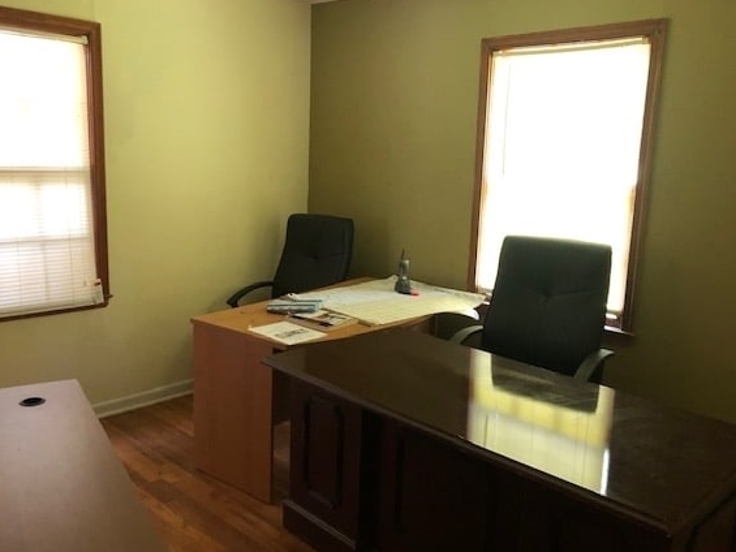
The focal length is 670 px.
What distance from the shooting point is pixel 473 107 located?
360 cm

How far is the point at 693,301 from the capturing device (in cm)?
296

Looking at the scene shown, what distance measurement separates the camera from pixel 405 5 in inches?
151

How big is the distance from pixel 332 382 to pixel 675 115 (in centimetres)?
193

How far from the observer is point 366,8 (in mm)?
4024

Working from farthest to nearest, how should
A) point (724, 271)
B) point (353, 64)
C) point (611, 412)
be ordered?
point (353, 64)
point (724, 271)
point (611, 412)

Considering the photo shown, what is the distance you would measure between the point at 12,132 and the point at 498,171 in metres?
2.42

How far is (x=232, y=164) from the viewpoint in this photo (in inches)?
161

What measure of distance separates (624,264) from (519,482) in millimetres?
1636

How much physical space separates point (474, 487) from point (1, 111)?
106 inches

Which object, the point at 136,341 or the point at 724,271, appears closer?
the point at 724,271

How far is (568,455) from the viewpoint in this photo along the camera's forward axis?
5.47 ft

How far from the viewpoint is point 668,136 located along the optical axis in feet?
9.66

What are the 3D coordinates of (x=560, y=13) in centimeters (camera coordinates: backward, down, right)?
(-321, -125, 92)

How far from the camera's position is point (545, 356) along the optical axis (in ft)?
9.38

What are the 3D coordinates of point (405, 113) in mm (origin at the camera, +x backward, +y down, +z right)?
(-3913, -946, 219)

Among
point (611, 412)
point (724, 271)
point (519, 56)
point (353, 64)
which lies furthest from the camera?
point (353, 64)

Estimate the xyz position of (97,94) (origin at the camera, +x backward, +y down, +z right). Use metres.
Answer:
(-3.39, -0.93, -1.39)

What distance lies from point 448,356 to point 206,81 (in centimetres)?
235

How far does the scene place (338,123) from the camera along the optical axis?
4293 mm

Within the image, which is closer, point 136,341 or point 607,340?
point 607,340

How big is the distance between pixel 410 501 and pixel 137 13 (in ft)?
9.34

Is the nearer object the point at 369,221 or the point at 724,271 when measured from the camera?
the point at 724,271
